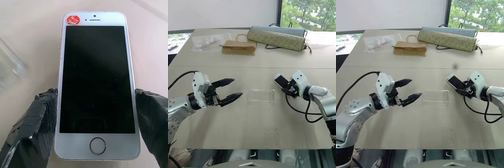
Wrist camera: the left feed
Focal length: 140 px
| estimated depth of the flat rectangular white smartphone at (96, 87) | 10 cm |
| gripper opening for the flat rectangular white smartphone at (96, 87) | 5 cm |
